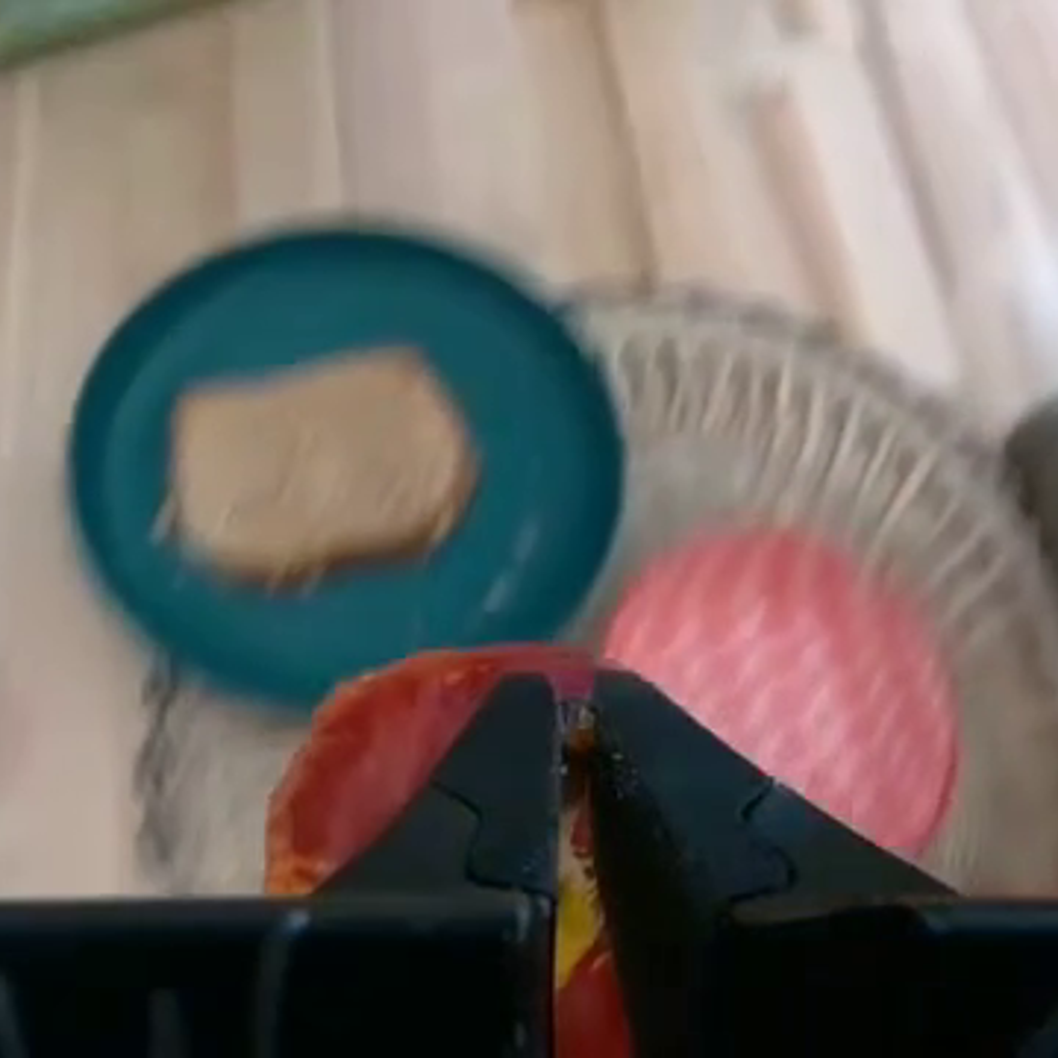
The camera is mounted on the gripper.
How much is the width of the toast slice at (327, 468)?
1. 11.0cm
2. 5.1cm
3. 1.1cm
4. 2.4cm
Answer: 1
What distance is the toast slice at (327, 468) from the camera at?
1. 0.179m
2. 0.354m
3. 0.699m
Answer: 2
